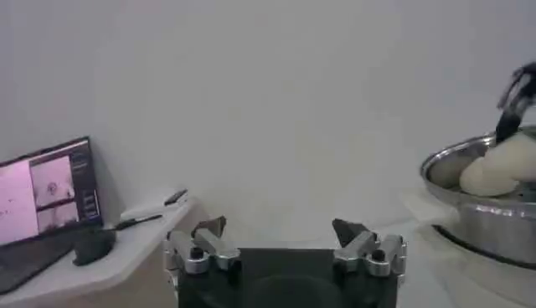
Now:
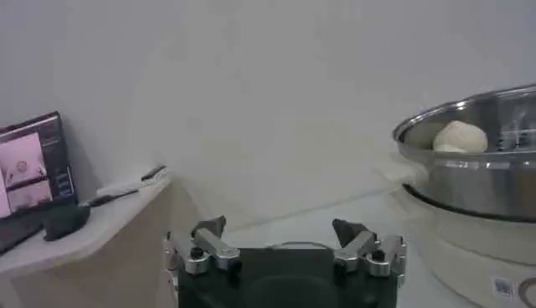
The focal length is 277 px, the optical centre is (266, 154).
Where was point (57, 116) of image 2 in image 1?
[87, 141]
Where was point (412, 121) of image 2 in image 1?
[438, 156]
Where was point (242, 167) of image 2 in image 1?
[262, 193]
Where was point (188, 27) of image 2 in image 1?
[215, 58]
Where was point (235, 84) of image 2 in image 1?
[258, 112]
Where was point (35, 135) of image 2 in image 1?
[66, 158]
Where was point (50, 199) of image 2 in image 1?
[77, 220]
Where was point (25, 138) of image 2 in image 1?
[56, 161]
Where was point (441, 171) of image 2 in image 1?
[472, 213]
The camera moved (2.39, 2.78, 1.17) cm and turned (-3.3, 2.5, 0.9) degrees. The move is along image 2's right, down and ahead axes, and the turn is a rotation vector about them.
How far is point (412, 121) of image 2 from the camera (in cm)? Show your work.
In image 1: (438, 156)
Lens distortion: small
Corrected for the turn = (438, 156) rotated by (3.3, -2.5, -0.9) degrees = (422, 138)
Disparity in y = 138 - 121 = 17 px
Pixels from centre = 138 - 154 = -16 px
Depth = (focal length * move down - pixels from centre * move ahead) / disparity = (277 * 2.78 - (-16) * 1.17) / 17 = (770.06 - (-18.72)) / 17 = 788.78 / 17 = 46.4 cm
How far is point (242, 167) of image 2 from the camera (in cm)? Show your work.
In image 1: (262, 193)
Lens distortion: small
Corrected for the turn = (262, 193) rotated by (3.3, -2.5, -0.9) degrees = (250, 177)
Disparity in y = 177 - 167 = 10 px
Pixels from centre = 177 - 154 = 23 px
Depth = (focal length * move down - pixels from centre * move ahead) / disparity = (277 * 2.78 - 23 * 1.17) / 10 = (770.06 - 26.91) / 10 = 743.15 / 10 = 74.3 cm
